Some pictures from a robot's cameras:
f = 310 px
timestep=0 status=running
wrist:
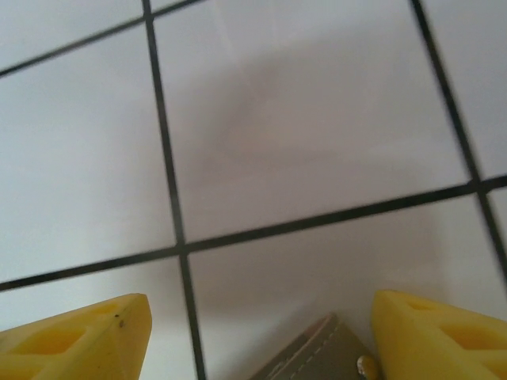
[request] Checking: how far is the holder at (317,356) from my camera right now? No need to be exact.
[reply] approx. 97 mm
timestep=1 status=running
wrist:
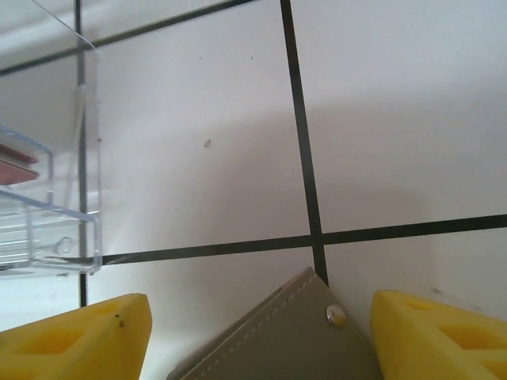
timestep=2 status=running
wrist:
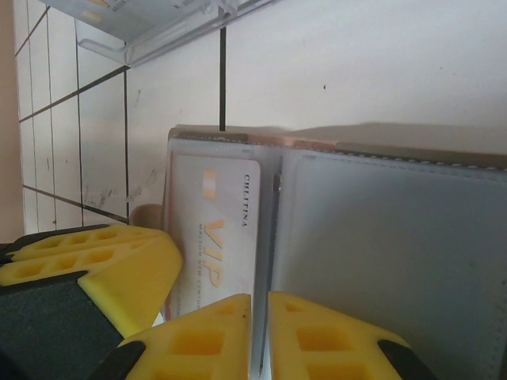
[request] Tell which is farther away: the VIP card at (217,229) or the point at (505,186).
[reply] the VIP card at (217,229)
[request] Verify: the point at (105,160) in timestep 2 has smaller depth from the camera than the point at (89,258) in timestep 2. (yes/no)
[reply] no
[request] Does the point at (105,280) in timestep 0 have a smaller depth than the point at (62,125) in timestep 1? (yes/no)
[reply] yes
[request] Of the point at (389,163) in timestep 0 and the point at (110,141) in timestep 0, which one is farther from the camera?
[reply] the point at (110,141) in timestep 0
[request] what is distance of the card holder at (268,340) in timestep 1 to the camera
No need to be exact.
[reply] approx. 101 mm
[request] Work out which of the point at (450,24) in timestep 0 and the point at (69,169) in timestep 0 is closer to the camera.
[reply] the point at (450,24) in timestep 0
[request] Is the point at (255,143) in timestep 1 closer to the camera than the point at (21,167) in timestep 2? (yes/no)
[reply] yes
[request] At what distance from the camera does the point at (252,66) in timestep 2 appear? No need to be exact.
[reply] approx. 118 mm
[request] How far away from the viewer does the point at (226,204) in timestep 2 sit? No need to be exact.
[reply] approx. 116 mm
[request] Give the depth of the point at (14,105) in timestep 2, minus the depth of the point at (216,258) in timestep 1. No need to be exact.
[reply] 374 mm
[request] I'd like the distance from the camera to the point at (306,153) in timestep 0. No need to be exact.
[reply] approx. 109 mm
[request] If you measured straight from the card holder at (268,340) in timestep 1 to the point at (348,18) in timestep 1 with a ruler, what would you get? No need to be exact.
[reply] approx. 118 mm
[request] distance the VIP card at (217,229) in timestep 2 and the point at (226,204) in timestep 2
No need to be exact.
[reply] approx. 12 mm
